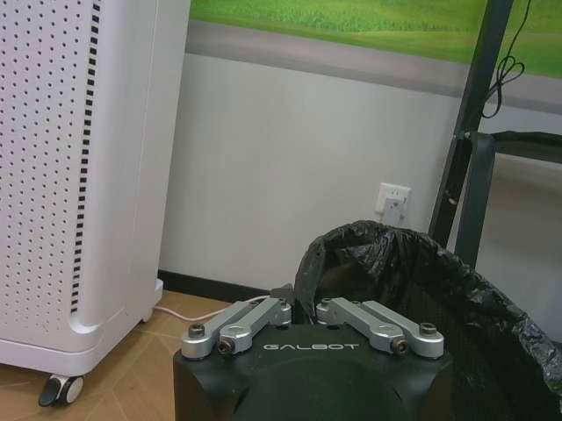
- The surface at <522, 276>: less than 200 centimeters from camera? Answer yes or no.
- yes
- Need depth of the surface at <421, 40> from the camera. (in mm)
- about 889 millimeters
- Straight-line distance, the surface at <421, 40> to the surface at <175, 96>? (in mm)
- about 642 millimeters
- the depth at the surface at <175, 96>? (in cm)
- about 71.6 centimeters
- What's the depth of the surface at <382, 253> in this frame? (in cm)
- about 26.9 centimeters
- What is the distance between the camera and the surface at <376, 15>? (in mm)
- about 885 millimeters
